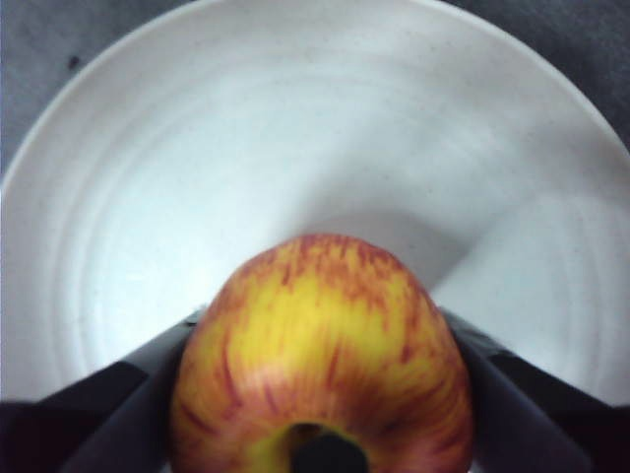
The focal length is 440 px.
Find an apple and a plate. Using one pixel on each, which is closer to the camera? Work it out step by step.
Apple: at (322, 339), depth ≈ 8.2 cm
Plate: at (239, 127), depth ≈ 14.4 cm
Depths: 8.2 < 14.4
Answer: apple
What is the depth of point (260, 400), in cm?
8.0
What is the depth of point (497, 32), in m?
0.129
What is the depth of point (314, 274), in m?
0.091
